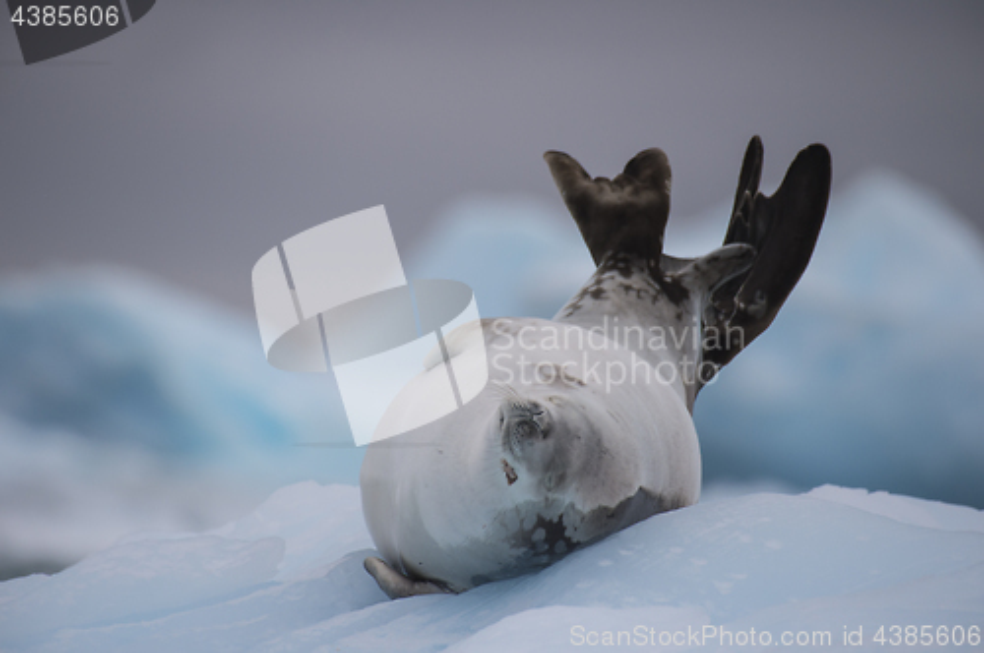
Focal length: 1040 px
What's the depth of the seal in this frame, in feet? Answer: 6.2ft.
